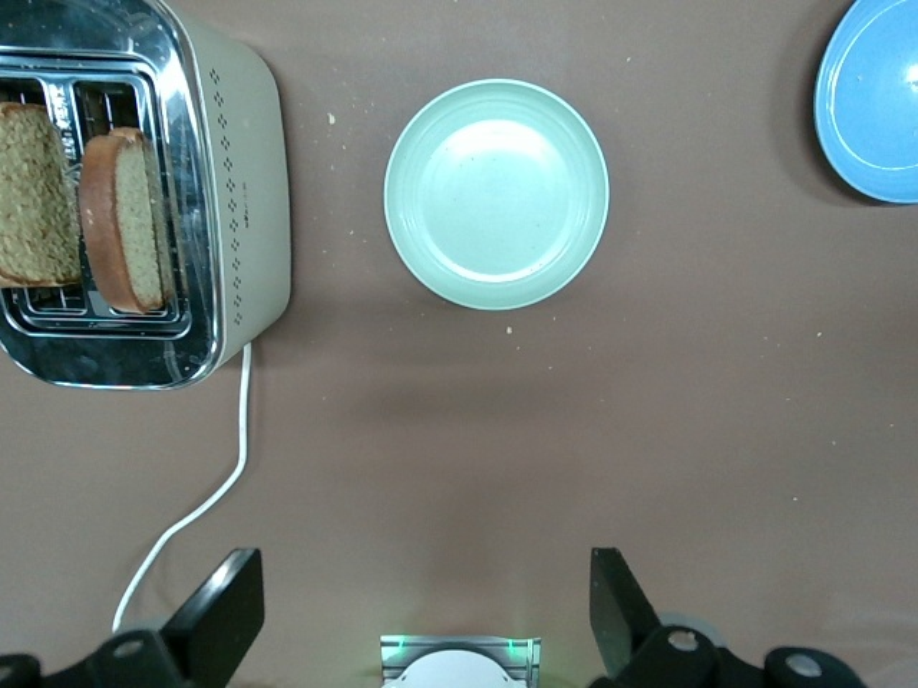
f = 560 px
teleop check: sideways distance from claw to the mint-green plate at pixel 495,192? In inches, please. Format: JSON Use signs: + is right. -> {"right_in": 1.5}
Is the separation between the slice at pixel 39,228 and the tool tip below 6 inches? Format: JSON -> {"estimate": false}
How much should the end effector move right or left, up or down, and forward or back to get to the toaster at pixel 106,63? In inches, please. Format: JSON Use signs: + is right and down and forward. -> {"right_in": -7.6, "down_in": -8.3, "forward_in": 6.6}
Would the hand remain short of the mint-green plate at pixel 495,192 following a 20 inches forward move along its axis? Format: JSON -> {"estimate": false}
